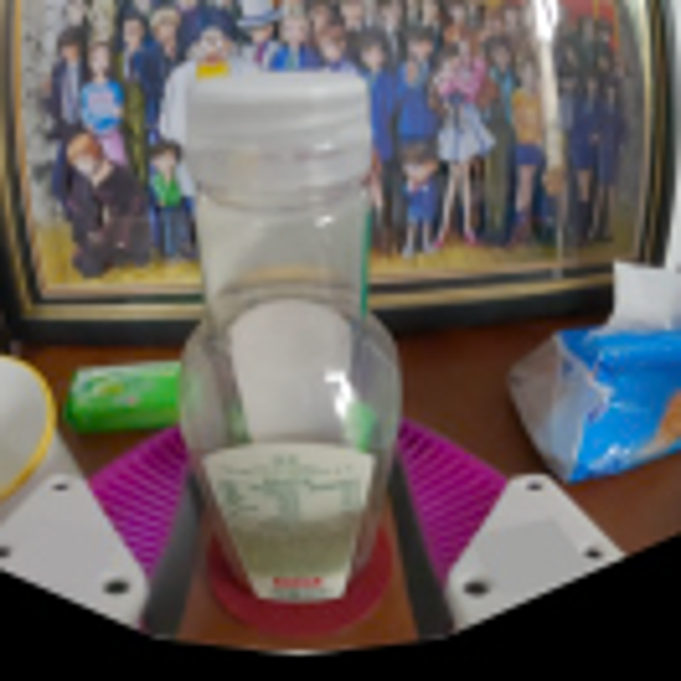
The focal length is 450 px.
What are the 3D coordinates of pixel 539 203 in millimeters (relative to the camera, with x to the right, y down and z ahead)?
(161, -101, 324)

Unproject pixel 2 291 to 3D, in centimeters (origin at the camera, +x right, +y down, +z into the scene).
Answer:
(-25.9, -2.4, 27.5)

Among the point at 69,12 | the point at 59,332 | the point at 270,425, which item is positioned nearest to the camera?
the point at 270,425

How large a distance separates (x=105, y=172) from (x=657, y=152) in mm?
470

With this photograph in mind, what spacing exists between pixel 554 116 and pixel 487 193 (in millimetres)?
88

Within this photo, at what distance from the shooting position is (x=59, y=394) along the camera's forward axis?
10.87 inches

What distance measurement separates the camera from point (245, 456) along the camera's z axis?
0.330ft

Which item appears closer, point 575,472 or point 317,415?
point 317,415

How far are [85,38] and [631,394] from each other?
0.417 m

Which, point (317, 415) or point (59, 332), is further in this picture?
point (59, 332)

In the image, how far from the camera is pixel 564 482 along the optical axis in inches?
9.35

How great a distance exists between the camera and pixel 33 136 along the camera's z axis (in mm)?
243

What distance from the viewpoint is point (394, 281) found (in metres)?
0.332

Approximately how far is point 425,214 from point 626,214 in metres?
0.211

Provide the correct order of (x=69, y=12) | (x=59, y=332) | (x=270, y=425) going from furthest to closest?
(x=59, y=332) → (x=69, y=12) → (x=270, y=425)

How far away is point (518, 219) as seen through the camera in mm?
327

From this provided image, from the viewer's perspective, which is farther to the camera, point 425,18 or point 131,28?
point 425,18

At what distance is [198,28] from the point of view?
23.2 centimetres

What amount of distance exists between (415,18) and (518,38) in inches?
3.38

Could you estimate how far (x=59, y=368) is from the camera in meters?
0.294

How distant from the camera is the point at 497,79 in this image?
10.83 inches

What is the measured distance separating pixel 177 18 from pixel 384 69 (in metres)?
0.147

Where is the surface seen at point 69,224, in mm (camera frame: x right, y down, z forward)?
(-197, -77, 278)
